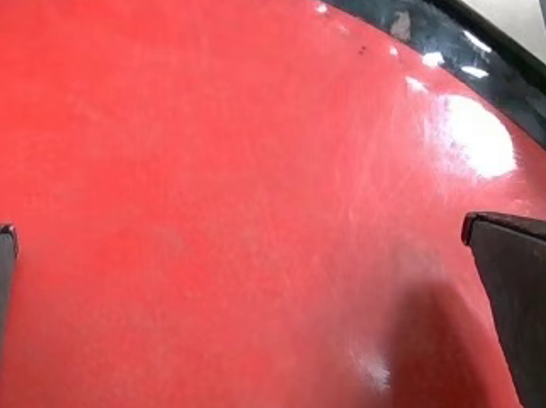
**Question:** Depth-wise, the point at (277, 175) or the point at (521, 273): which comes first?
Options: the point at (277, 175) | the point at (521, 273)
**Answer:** the point at (521, 273)

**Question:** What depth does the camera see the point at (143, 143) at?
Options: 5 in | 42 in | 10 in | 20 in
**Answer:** 5 in

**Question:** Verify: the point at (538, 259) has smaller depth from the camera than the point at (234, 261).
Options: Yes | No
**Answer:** Yes

